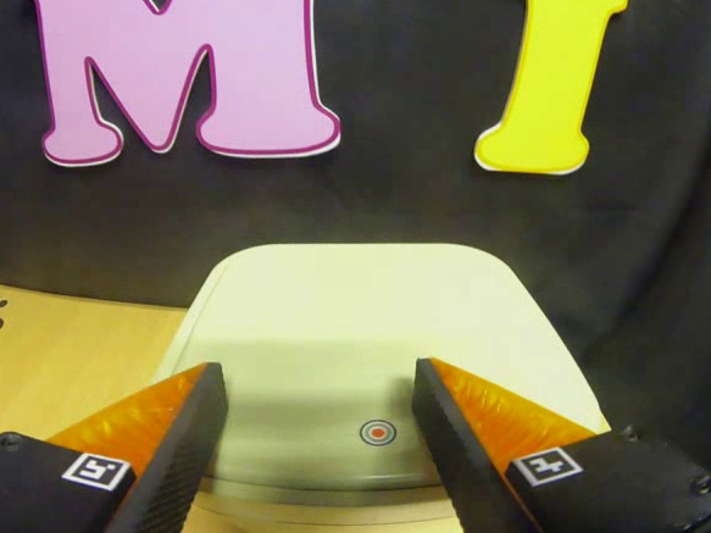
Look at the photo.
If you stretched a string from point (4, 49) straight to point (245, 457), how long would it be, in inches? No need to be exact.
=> 19 inches
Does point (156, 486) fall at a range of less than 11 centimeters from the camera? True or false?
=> True
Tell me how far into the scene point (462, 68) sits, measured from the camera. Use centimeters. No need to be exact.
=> 32 centimeters
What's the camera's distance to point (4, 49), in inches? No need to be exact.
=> 9 inches
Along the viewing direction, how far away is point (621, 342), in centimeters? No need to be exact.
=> 58 centimeters
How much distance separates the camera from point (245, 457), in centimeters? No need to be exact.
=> 13 centimeters
